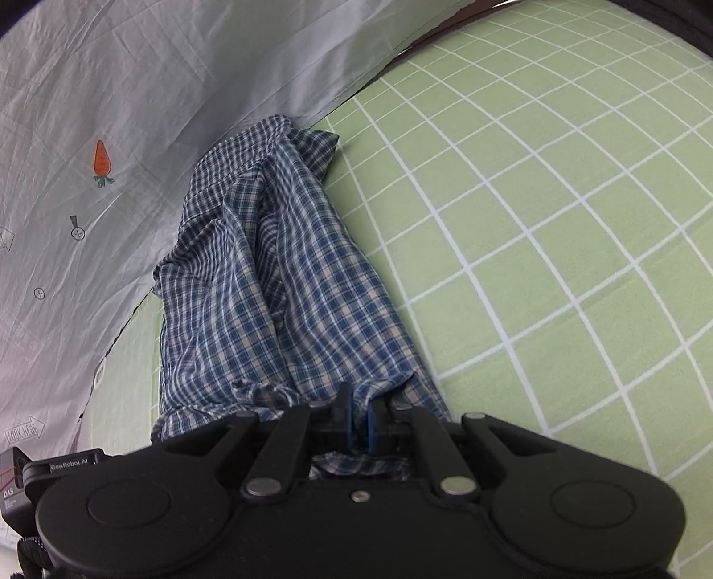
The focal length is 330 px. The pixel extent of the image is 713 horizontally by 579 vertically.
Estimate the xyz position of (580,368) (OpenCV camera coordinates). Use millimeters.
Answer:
(91, 25, 118)

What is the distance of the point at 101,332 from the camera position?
1.543ft

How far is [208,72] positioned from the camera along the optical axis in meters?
0.26

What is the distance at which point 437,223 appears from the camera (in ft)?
0.62

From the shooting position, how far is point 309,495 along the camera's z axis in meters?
0.05

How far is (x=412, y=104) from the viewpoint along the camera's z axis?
0.829 feet

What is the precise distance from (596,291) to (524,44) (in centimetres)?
25.2

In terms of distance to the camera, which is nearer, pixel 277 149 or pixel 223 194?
pixel 277 149

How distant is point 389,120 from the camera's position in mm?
260

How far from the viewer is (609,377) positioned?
0.11 metres

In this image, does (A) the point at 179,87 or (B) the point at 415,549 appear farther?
(A) the point at 179,87

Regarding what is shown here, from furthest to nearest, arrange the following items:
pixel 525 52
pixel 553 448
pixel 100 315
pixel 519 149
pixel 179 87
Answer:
1. pixel 100 315
2. pixel 179 87
3. pixel 525 52
4. pixel 519 149
5. pixel 553 448

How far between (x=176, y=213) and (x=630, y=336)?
1.628ft

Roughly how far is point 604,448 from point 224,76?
430 mm

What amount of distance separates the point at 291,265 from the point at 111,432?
1.602 feet

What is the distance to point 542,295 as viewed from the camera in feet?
0.46

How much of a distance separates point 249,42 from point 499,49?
0.25 m

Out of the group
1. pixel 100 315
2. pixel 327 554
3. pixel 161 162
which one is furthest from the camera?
pixel 100 315

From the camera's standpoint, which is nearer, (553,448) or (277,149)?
(553,448)

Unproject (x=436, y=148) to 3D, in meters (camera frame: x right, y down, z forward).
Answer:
(0.051, -0.114, 0.214)

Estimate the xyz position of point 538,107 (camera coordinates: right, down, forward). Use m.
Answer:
(0.120, -0.139, 0.176)

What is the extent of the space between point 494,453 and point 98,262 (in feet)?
1.88

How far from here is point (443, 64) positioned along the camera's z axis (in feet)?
0.84
